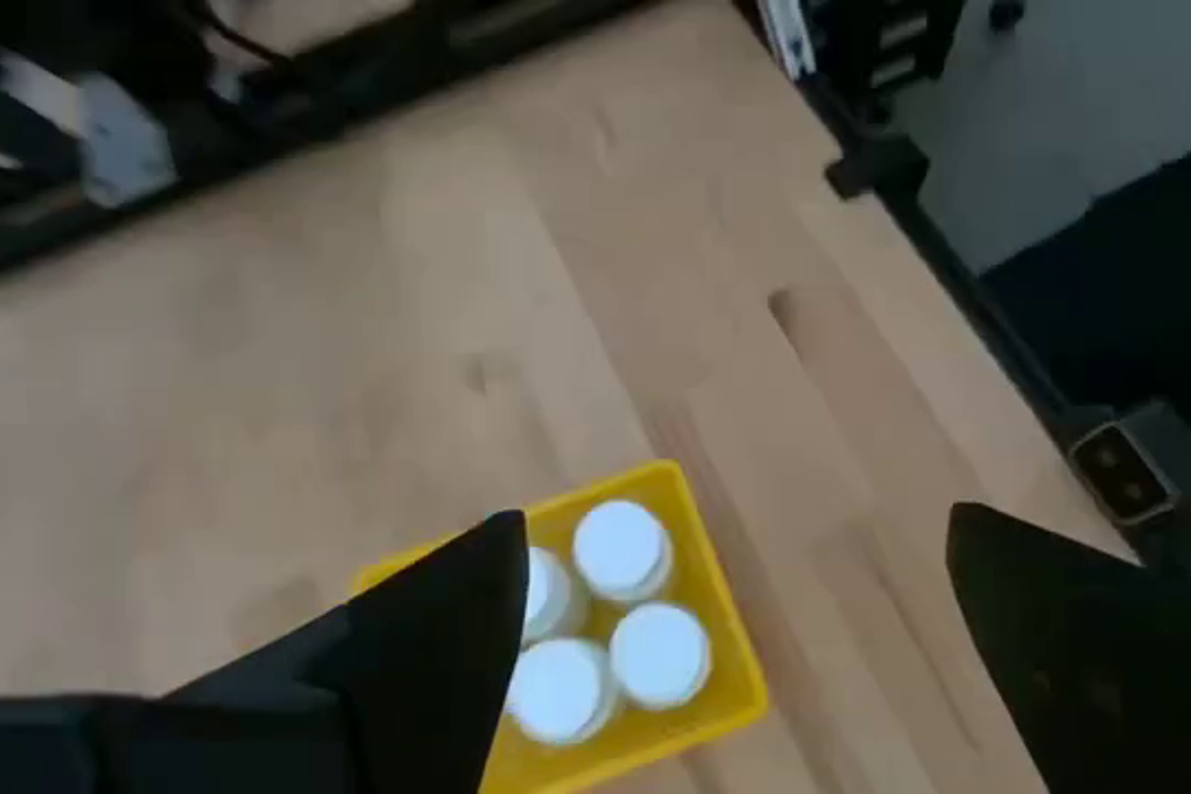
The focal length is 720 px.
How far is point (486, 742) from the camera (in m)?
0.089
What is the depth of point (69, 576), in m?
0.396
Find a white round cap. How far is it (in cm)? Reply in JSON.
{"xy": [658, 649], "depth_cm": 27.4}
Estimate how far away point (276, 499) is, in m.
0.401
